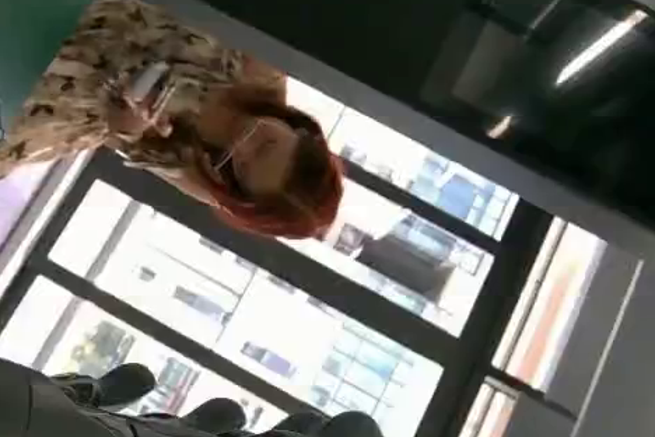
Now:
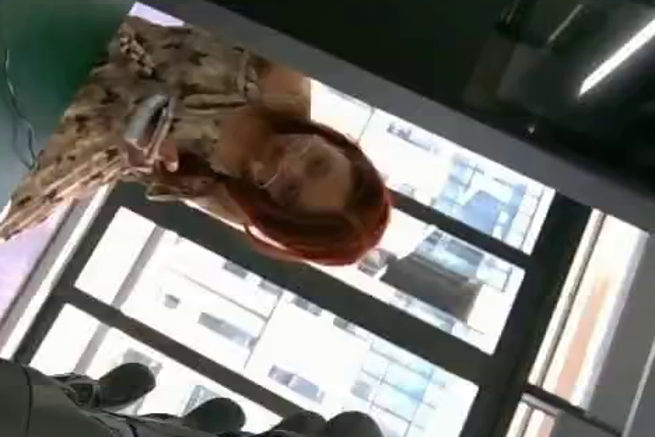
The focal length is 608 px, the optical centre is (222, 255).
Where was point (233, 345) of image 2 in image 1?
[206, 320]
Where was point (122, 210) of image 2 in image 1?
[97, 183]
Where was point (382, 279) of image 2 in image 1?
[357, 259]
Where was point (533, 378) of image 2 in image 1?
[497, 361]
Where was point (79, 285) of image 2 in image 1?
[52, 256]
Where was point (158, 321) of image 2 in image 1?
[132, 295]
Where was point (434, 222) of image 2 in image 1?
[409, 205]
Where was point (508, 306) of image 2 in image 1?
[477, 290]
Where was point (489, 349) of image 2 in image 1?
[456, 332]
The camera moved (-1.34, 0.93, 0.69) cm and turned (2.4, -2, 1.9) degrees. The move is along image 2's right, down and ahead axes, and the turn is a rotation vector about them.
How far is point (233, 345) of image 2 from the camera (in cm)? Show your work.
Same point in image 1: (206, 320)
Lens distortion: small
With the camera's turn undone = (206, 320) rotated by (-2.4, 2, -1.9) degrees = (230, 346)
Disparity in x = 230 - 233 = -3 px, too small to triangulate
Depth by eye: about 286.7 cm
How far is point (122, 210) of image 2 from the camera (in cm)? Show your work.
Same point in image 1: (97, 183)
Lens distortion: small
With the camera's turn undone = (97, 183) rotated by (-2.4, 2, -1.9) degrees = (118, 213)
Disparity in x = 118 - 122 = -4 px, too small to triangulate
Depth by eye: about 311.4 cm
